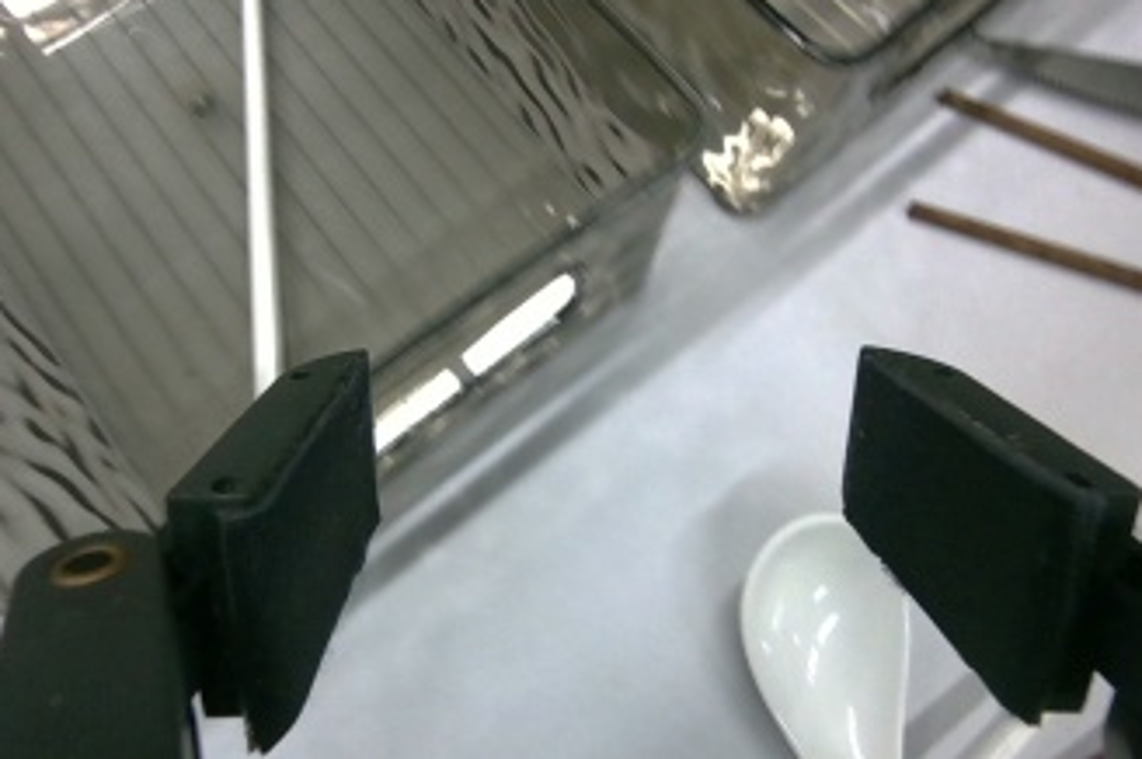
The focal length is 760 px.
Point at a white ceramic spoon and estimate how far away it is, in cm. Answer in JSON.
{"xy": [823, 611], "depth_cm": 18.4}
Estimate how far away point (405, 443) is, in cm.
18.7
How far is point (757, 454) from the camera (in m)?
0.207
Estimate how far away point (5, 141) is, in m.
0.231
